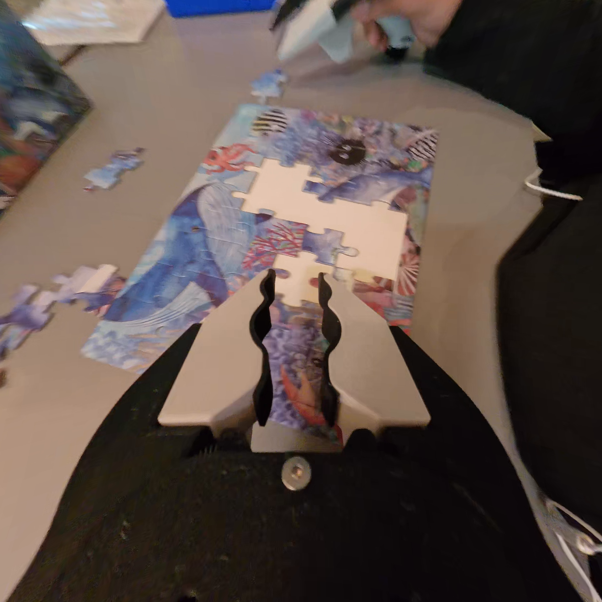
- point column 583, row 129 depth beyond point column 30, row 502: 91 mm
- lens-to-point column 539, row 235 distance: 183 mm
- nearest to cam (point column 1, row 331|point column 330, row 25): point column 1, row 331
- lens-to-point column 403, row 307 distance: 181 mm
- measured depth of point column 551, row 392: 135 mm
